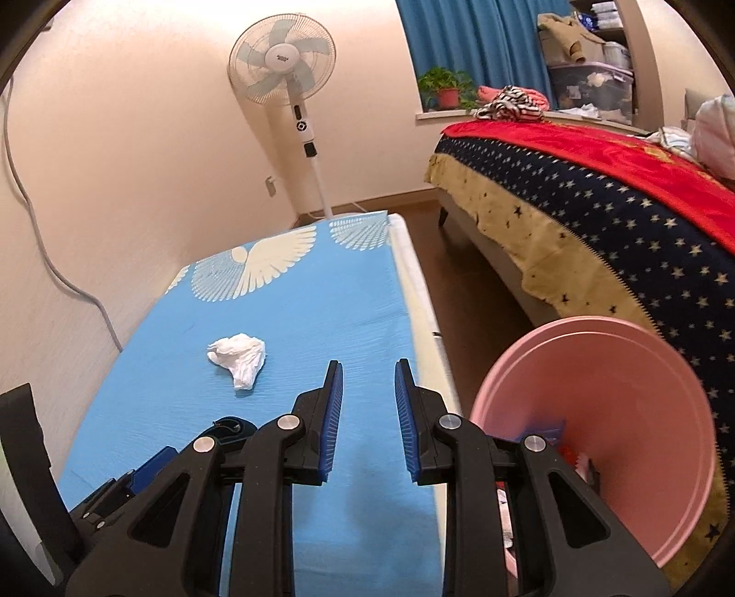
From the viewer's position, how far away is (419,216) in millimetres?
1356

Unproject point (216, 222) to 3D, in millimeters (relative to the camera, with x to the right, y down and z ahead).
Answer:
(-434, -230, 708)

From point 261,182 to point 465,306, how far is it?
3.093 ft

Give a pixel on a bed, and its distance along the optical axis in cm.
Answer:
(597,221), 24.3 cm

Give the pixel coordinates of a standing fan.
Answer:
(283,60)

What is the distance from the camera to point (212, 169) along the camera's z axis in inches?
27.33

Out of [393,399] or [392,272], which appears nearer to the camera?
[393,399]

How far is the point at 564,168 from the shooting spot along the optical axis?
291mm

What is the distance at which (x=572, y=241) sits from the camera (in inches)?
11.93

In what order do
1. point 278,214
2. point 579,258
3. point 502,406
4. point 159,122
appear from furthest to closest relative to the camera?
1. point 278,214
2. point 159,122
3. point 579,258
4. point 502,406

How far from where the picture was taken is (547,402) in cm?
26.8

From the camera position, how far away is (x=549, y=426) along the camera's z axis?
0.290 metres

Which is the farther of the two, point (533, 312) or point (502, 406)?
point (533, 312)

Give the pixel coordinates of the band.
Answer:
(228, 425)

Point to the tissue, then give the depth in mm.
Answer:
[239, 356], 245 mm

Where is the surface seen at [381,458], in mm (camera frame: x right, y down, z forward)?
(9, 100, 161)

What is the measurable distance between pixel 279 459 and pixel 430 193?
1571mm

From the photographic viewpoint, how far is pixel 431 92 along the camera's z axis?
1.312 m

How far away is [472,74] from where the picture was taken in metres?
1.460

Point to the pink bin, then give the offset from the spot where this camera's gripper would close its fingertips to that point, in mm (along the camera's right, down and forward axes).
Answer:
(597, 413), offset (281, 101, 109)

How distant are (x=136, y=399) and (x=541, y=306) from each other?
2.062 ft

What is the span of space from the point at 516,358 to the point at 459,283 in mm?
725
